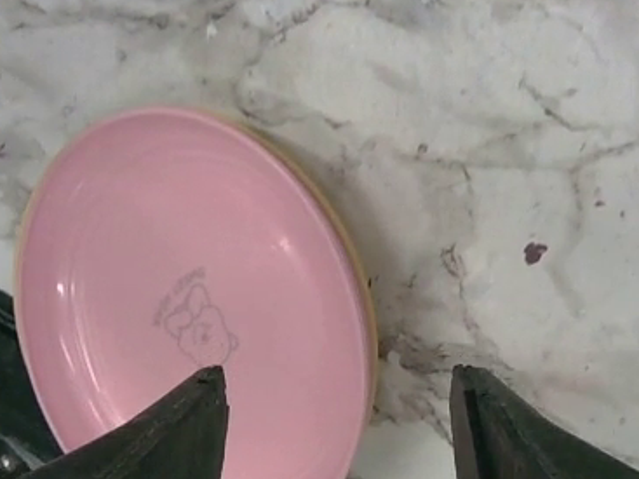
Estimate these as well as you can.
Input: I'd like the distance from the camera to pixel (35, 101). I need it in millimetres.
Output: 368
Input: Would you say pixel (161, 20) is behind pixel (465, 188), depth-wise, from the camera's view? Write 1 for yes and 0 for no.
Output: 1
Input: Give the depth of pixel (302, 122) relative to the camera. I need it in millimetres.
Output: 299
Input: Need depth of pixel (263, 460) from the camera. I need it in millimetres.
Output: 311
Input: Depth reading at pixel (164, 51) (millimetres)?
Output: 327
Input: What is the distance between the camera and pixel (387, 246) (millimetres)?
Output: 288
